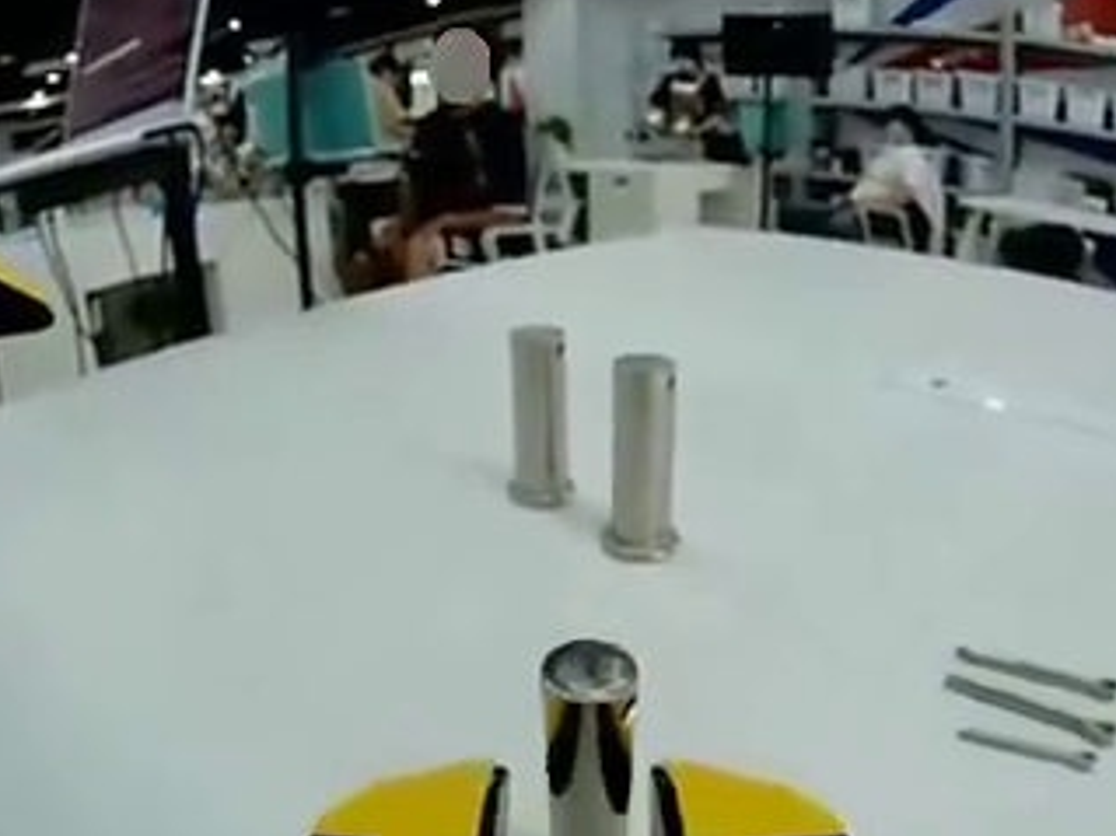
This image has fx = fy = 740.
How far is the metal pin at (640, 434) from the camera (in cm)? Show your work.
Physical size ≈ 6.7 cm
Edge pixels: (640, 355), (640, 561)
Size in pixels = 561 − 355 = 206 px
Distance = focal length × physical size ÷ size in pixels = 740 × 6.7 ÷ 206 = 24.1 cm
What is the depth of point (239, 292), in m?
1.958
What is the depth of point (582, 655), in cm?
10.3
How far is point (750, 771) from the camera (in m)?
0.152
